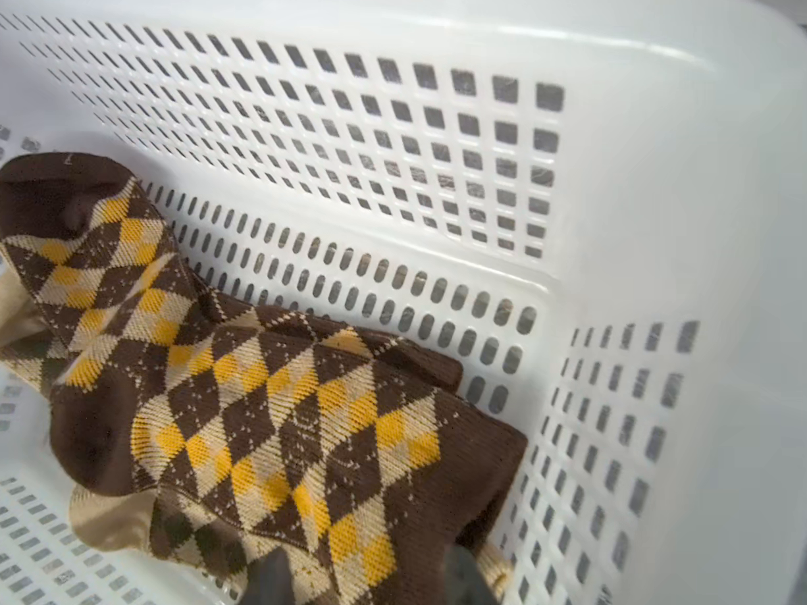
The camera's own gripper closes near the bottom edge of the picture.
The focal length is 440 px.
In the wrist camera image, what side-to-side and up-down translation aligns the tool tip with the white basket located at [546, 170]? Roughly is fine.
5 cm right, 7 cm up
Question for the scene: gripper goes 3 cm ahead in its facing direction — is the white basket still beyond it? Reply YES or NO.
YES
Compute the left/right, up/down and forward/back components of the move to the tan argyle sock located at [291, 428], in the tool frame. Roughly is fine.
3 cm left, 3 cm down, 9 cm forward
